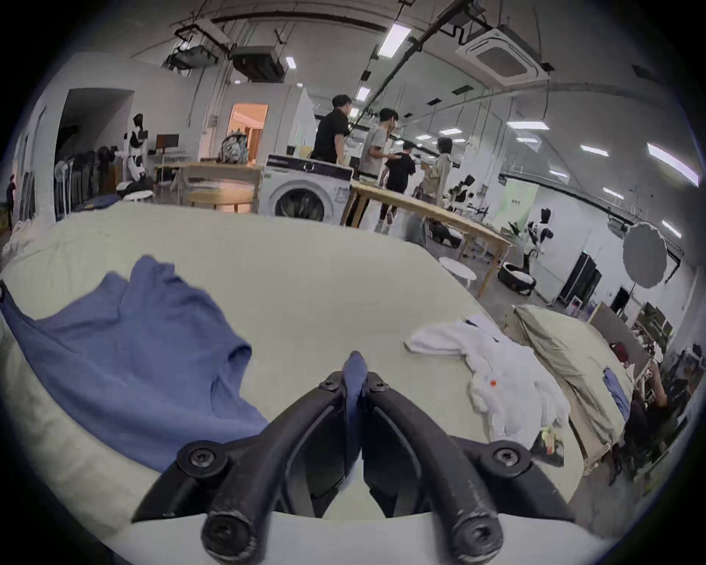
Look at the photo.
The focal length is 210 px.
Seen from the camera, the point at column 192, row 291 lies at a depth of 12.9 inches.
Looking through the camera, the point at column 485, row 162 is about 190.0 inches away.
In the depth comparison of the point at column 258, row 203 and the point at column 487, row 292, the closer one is the point at column 258, row 203.
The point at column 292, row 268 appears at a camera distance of 20.3 inches.
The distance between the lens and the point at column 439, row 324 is 16.7 inches.
